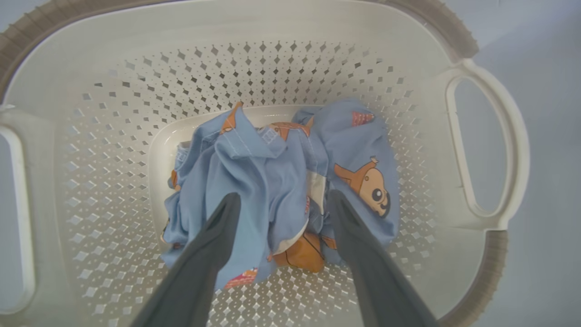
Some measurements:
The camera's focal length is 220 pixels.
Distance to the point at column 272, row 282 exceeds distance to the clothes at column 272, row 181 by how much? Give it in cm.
7.1 centimetres
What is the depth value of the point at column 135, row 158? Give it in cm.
21.3 centimetres
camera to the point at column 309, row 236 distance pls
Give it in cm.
19.3 centimetres
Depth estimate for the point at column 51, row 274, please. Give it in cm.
12.4 centimetres
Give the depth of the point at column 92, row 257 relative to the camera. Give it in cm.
15.2 centimetres
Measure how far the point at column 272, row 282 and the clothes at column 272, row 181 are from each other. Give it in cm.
12.2 centimetres
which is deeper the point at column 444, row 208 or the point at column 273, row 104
The point at column 273, row 104
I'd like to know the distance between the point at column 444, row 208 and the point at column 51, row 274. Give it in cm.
25.3 centimetres
